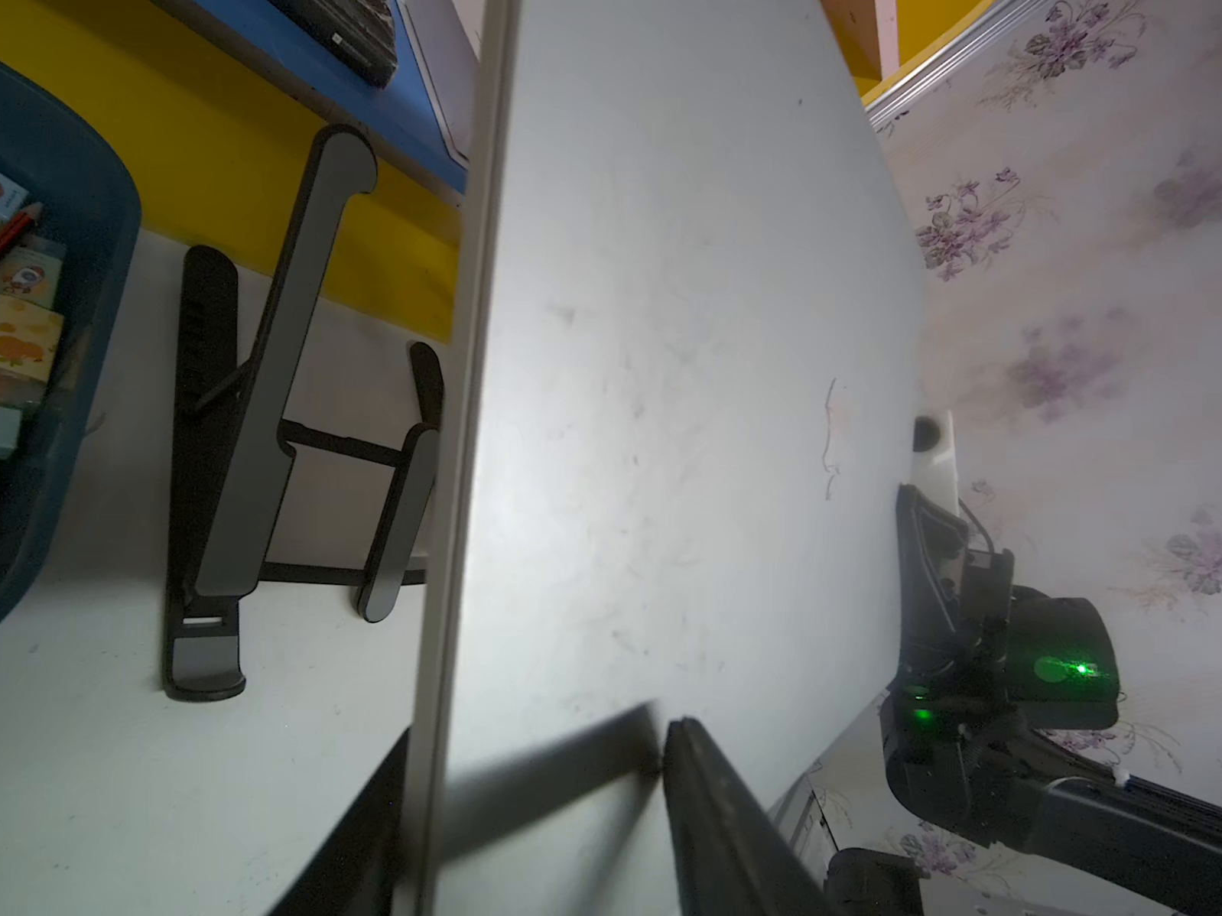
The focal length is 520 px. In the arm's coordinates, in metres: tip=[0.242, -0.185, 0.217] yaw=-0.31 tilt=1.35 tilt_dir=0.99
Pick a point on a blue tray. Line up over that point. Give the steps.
Blue tray: pixel (8, 122)
Where the gripper would land: (557, 744)
Offset right in the image ≈ -0.181 m
Offset up in the image ≈ 0.227 m
Image right, in the arm's axes = (cos(yaw), sin(yaw)) = (cos(-0.31), sin(-0.31)) = (0.952, -0.305)
Image up, in the arm's axes = (-sin(yaw), cos(yaw)) = (0.305, 0.952)
Move = offset right × image right + offset up × image up = -0.181 × (0.952, -0.305) + 0.227 × (0.305, 0.952) = (-0.103, 0.271) m
Goal = tip + move = (0.242, -0.185) + (-0.103, 0.271) = (0.139, 0.086) m
Distance to move = √((-0.103)² + 0.271²) = 0.290 m
Lined up before the move (within 0.02 m)? 0.290 ≥ 0.02, so no
